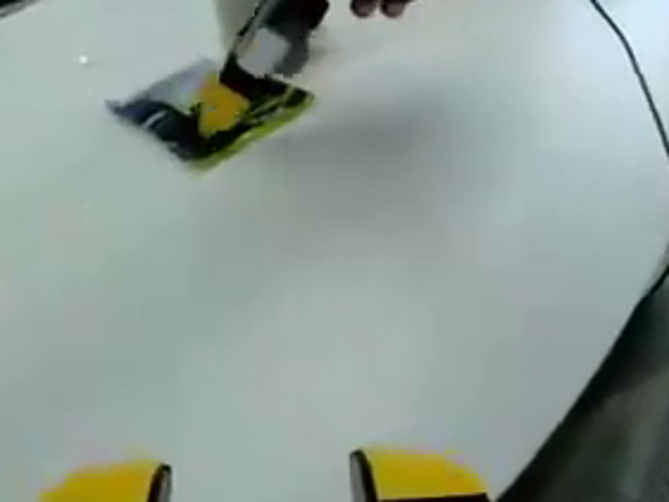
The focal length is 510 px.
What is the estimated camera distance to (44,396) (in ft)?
0.67

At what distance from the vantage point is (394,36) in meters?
0.47

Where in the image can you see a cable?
(651, 101)

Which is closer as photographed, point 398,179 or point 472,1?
point 398,179

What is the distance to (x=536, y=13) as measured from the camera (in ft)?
1.70

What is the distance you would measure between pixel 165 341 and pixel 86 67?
41.4cm

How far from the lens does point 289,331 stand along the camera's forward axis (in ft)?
0.75

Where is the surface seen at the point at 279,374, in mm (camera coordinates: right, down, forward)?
(-23, 53, 211)

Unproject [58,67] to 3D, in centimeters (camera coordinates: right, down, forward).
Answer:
(-32.6, -22.0, 51.1)

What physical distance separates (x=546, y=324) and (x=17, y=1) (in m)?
2.69

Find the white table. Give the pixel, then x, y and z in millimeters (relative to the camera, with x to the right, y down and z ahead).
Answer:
(210, 298), at (-61, 24, 244)

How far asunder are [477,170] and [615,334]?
13.6cm

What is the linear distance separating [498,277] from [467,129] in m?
0.14

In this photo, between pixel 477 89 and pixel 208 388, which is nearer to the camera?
pixel 208 388

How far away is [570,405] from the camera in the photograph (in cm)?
19.0

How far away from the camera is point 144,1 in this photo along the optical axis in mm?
679

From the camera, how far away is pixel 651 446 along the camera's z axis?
0.561ft

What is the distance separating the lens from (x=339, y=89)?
1.280 ft

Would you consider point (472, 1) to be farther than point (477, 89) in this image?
Yes

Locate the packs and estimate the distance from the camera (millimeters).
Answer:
[213,115], 345 millimeters
